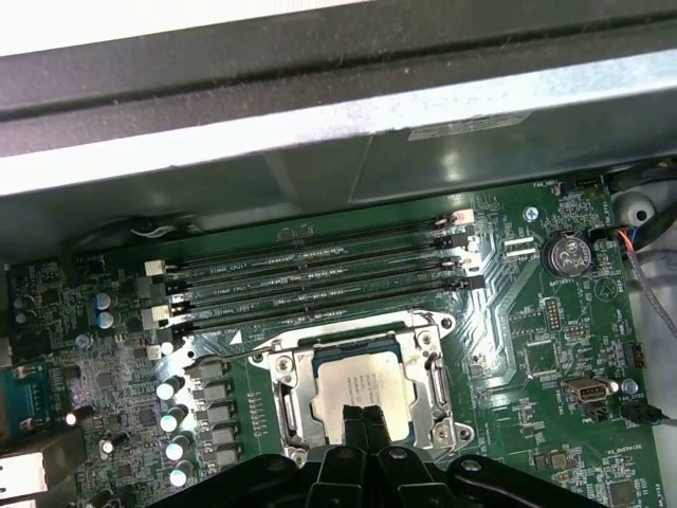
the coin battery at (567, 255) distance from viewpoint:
20.6 cm.
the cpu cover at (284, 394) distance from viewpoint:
20.2 cm.
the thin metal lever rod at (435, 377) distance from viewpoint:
20.1 cm.
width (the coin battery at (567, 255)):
2.4 cm.
